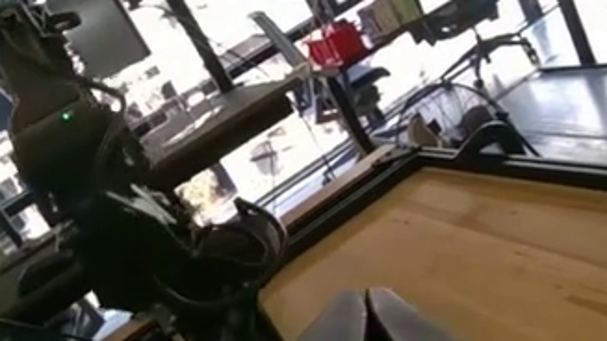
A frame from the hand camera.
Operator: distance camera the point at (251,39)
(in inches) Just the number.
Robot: 140.5
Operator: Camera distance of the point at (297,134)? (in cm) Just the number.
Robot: 333.1
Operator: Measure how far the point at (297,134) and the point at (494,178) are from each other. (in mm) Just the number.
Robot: 2633
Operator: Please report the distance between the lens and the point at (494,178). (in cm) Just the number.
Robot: 71.9
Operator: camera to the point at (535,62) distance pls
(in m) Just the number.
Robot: 3.716
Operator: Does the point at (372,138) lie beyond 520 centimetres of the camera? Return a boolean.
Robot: false
